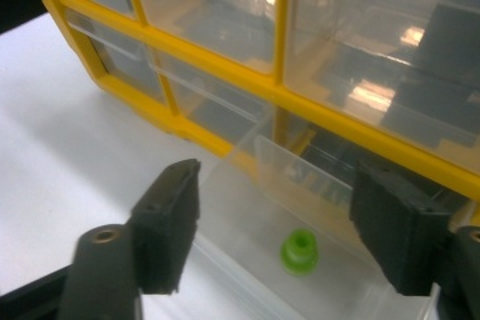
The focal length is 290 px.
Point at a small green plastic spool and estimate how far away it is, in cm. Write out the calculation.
Position in the image: (299, 250)
Edge pixels: (280, 252), (318, 252)
Size in pixels = 318 − 280 = 38 px
Actual size ≈ 2.5 cm
Depth = focal length × actual size / size in pixels = 290 × 2.5 / 38 = 19.1 cm
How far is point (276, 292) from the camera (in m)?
0.217
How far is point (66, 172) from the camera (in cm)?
29.0
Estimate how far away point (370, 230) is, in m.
0.091
